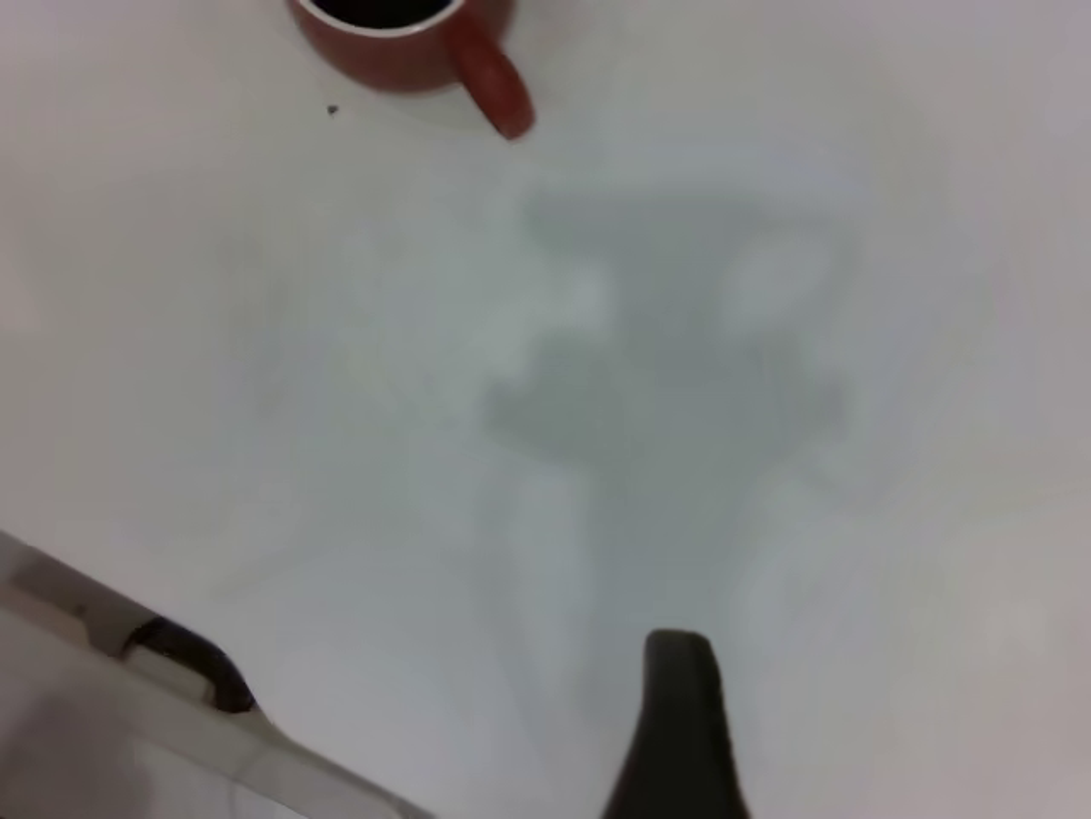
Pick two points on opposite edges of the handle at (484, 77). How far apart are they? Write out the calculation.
True size ≈ 2.0 cm
Edge pixels: (467, 90), (509, 61)
Apparent size = √((509 − 467)² + (90 − 61)²) = 51 px
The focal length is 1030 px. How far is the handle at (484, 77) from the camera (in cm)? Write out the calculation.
Distance = focal length × true size ÷ apparent size = 1030 × 2.0 ÷ 51 = 40.4 cm
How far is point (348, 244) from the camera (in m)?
0.48
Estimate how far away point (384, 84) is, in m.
0.45
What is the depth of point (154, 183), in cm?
47.3
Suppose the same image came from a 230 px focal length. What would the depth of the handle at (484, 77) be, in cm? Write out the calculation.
Distance = focal length × true size ÷ apparent size = 230 × 2.0 ÷ 51 = 9.0 cm
